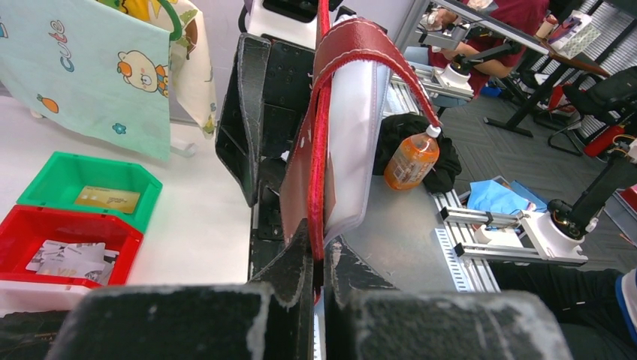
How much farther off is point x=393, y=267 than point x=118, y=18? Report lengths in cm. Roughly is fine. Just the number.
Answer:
25
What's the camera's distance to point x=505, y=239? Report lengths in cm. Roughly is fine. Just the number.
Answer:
91
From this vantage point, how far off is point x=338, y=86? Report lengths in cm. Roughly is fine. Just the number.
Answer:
12
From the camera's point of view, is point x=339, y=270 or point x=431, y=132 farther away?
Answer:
point x=431, y=132
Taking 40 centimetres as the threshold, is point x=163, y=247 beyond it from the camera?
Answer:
Yes.
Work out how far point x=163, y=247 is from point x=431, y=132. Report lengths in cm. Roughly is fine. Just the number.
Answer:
64
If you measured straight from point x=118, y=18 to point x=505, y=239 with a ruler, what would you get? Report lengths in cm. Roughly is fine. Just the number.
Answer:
101
